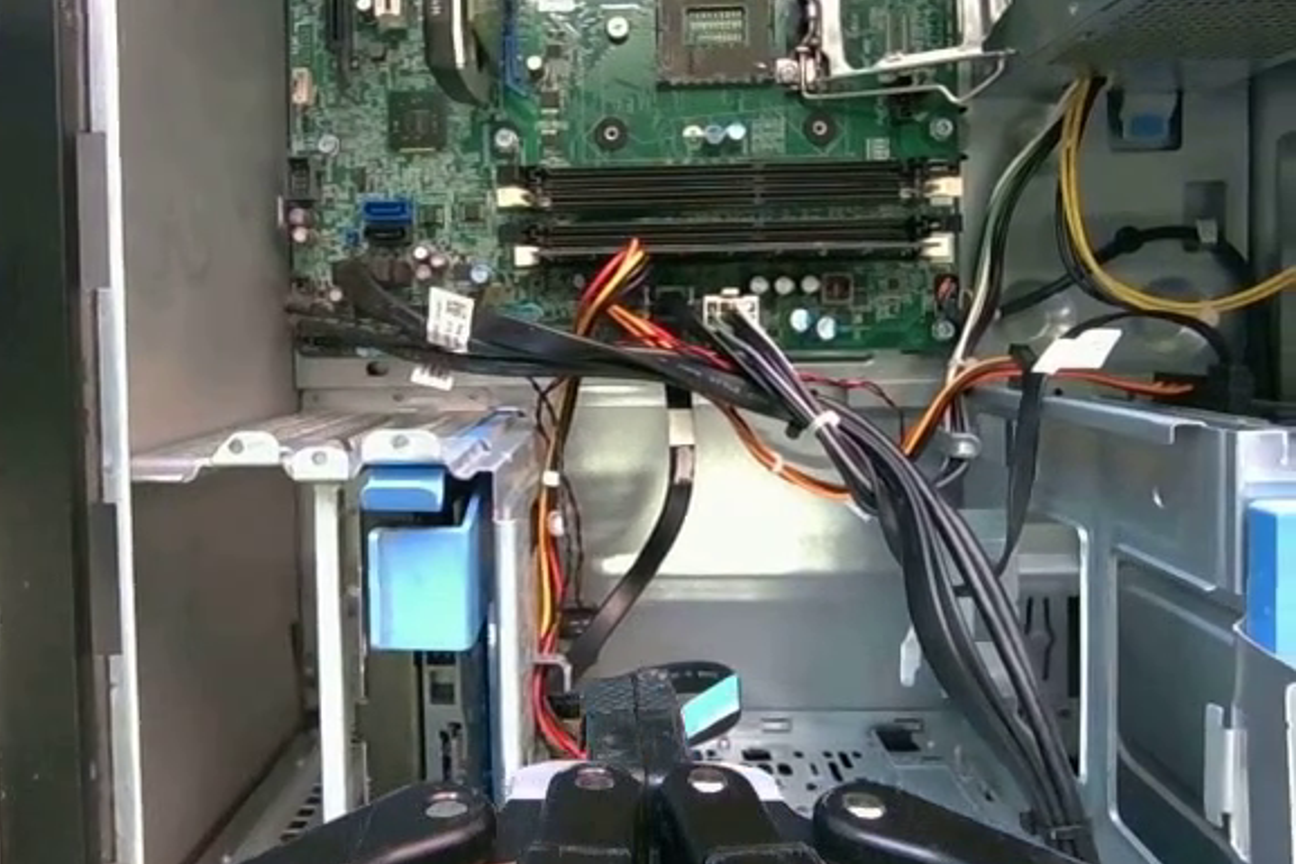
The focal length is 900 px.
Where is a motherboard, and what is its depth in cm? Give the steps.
Pixel: (755, 25)
Endpoints: (293, 76), (951, 76)
Apparent size = 951 - 293 = 658 px
Real size ≈ 23.5 cm
Depth = focal length * real size / apparent size = 900 * 23.5 / 658 = 32.1 cm
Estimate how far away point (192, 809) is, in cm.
24.4
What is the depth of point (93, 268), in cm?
18.1
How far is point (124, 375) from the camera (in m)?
0.183
